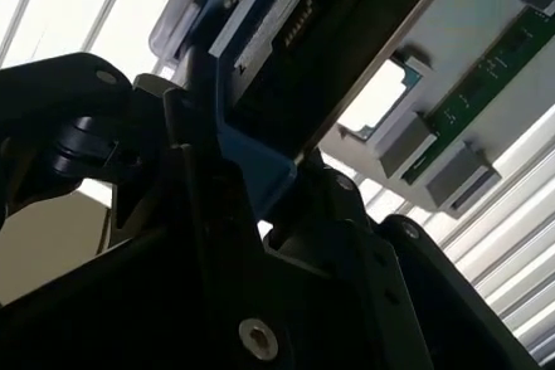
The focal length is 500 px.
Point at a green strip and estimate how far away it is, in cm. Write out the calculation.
Location: (531, 30)
Opposite edges: (487, 51), (514, 77)
Size in pixels = √((514 - 487)² + (77 - 51)²) = 37 px
Physical size ≈ 1.9 cm
Depth = focal length × physical size / size in pixels = 500 × 1.9 / 37 = 25.7 cm
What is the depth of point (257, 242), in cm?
8.0
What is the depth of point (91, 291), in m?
0.07
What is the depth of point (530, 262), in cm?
33.0
